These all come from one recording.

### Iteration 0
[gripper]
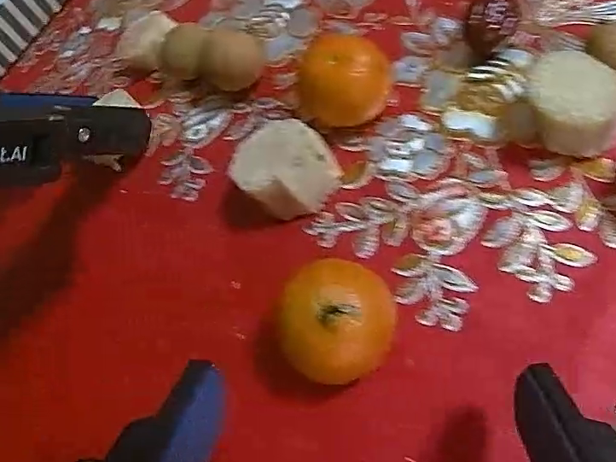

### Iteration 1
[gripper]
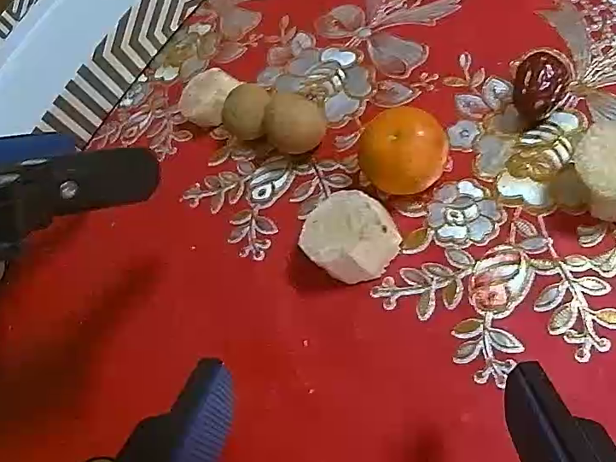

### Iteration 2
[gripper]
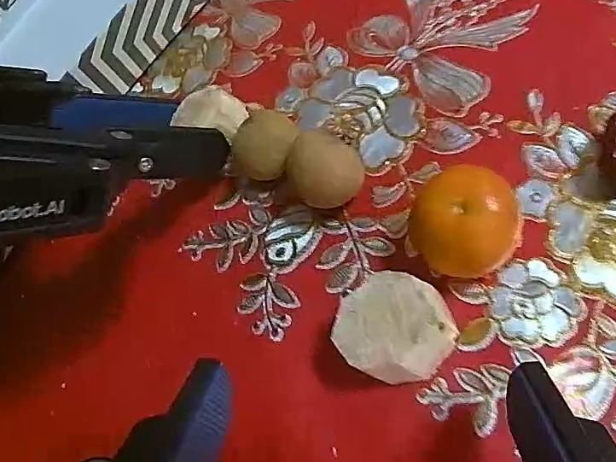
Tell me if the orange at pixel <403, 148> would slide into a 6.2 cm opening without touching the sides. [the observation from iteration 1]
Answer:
Yes.
